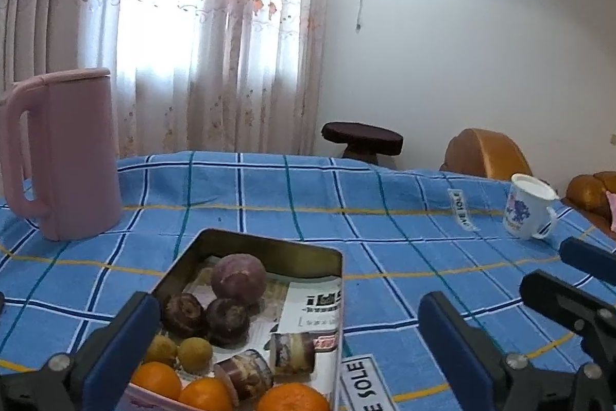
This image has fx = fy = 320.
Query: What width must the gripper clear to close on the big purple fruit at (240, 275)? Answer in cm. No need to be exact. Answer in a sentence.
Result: The real width of the big purple fruit at (240, 275) is roughly 5 cm.
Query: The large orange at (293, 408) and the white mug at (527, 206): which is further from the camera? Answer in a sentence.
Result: For the large orange at (293, 408) versus the white mug at (527, 206), the deeper object is the white mug.
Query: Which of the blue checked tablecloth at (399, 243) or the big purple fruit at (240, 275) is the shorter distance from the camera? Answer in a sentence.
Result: Of the blue checked tablecloth at (399, 243) and the big purple fruit at (240, 275), the one in front from the camera's view is the big purple fruit.
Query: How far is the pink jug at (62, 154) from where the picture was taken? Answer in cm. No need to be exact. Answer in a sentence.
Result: The pink jug at (62, 154) sits 31 cm from the camera.
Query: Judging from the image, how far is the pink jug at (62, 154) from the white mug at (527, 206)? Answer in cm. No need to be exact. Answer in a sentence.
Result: The real-world distance between the pink jug at (62, 154) and the white mug at (527, 206) is approximately 71 cm.
